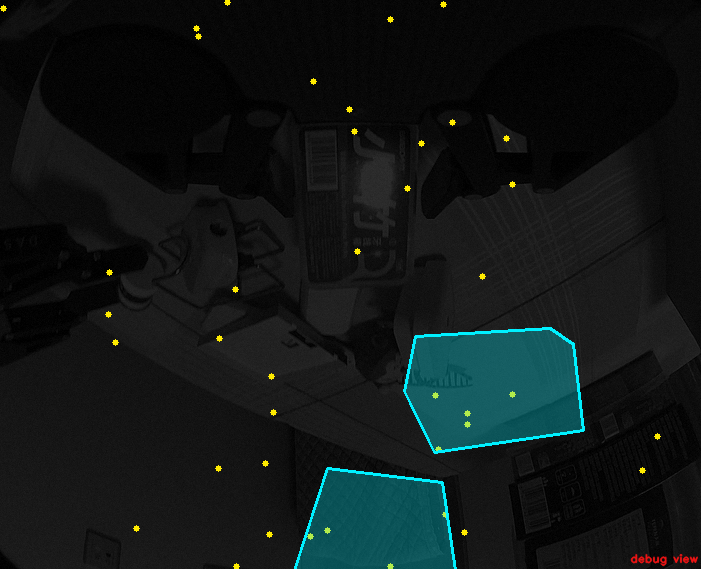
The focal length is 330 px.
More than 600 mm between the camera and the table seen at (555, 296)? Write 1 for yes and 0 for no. 0
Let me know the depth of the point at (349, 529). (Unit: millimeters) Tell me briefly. 627 mm or so.
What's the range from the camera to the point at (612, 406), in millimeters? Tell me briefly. Roughly 327 mm.
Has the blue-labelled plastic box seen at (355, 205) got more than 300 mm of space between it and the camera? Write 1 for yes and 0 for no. 0
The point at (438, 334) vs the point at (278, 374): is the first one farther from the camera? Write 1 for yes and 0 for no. 0
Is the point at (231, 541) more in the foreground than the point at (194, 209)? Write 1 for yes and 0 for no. 0
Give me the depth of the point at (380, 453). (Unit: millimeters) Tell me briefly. That's 490 mm.
